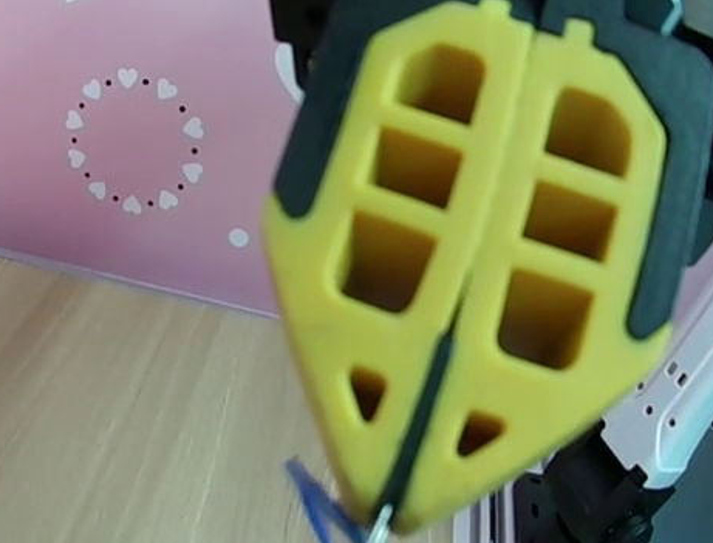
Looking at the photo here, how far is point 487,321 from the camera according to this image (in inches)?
2.76

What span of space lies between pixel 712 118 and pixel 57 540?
46.6cm

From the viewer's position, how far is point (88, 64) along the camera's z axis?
631 mm

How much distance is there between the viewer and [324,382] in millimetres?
71

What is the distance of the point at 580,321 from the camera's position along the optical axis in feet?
0.233

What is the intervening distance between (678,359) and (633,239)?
342 mm

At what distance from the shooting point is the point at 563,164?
73mm

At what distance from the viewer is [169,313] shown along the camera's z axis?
25.30 inches

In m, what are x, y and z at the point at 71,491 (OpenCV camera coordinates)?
(-0.214, 0.165, 0.437)

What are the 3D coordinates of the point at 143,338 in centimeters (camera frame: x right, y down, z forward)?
(-20.5, 6.3, 60.3)

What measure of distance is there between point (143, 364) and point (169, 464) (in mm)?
121

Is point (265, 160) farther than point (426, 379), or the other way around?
point (265, 160)

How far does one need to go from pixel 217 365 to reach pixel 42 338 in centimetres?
17.4

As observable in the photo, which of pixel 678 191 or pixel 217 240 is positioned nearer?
pixel 678 191

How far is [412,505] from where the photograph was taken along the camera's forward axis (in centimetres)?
6.8

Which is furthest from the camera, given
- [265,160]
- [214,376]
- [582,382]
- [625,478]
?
[265,160]

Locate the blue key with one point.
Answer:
(320, 514)

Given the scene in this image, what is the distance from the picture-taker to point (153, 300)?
65.2 centimetres
